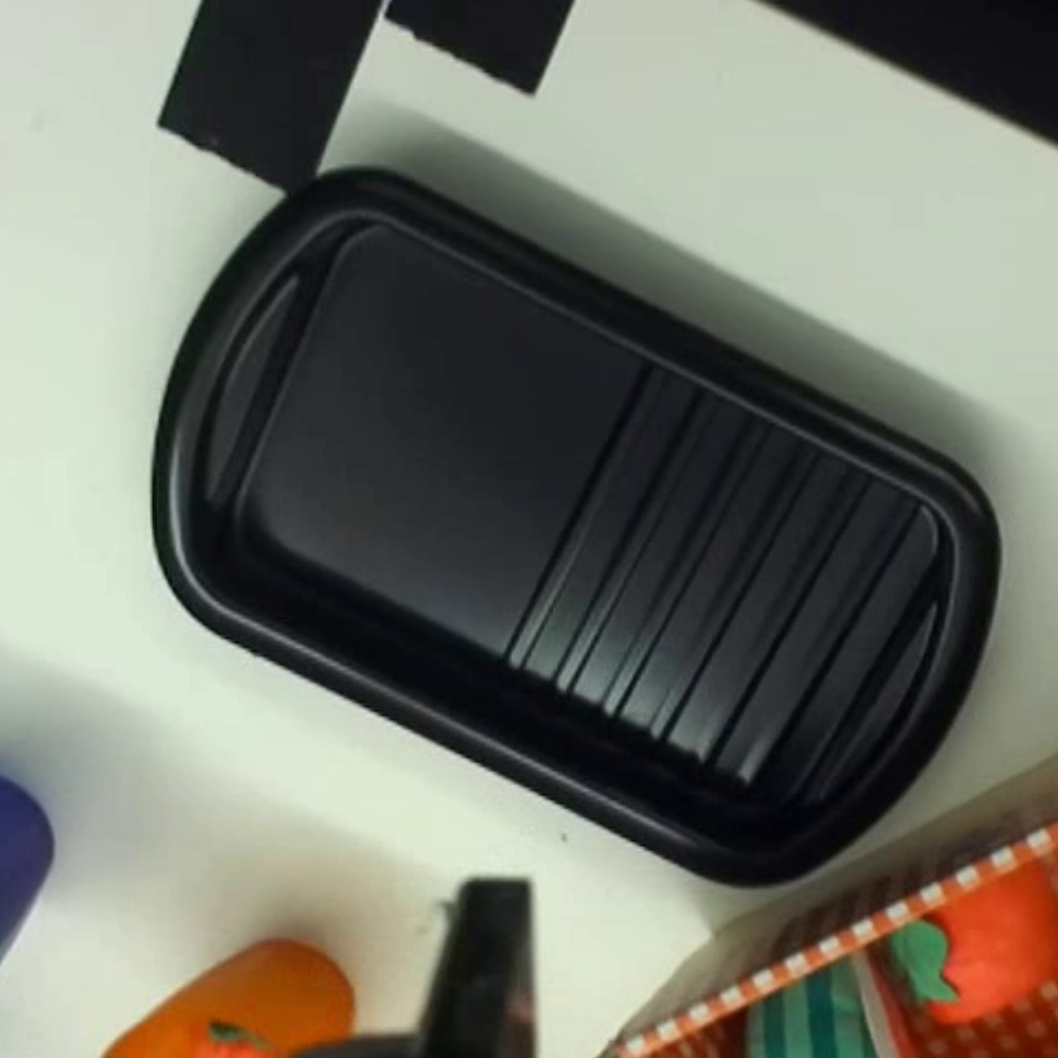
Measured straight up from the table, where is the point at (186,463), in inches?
1.1 in
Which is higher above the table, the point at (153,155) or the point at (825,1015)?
the point at (825,1015)
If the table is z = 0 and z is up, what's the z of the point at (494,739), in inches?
1.0 in
